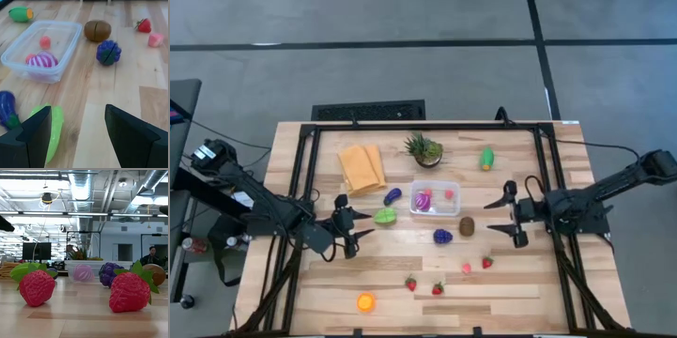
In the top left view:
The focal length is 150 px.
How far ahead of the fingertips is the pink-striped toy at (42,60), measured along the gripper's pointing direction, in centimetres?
18.2

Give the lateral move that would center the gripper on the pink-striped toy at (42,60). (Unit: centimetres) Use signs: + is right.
-4.9

